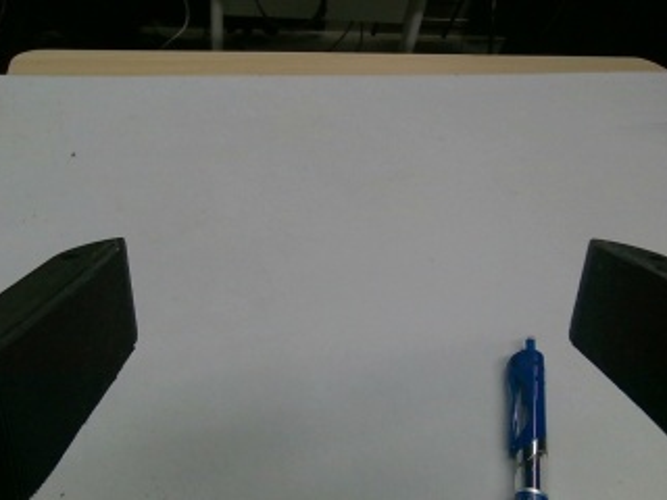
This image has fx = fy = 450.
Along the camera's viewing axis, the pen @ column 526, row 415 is 7.4 inches out.
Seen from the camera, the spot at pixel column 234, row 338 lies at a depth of 7.8 inches.
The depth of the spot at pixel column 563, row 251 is 11.2 inches.
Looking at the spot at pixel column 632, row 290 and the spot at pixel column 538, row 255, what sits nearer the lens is the spot at pixel column 632, row 290.
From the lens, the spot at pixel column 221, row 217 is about 9.9 inches away.
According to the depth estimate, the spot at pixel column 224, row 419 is 6.8 inches from the camera.
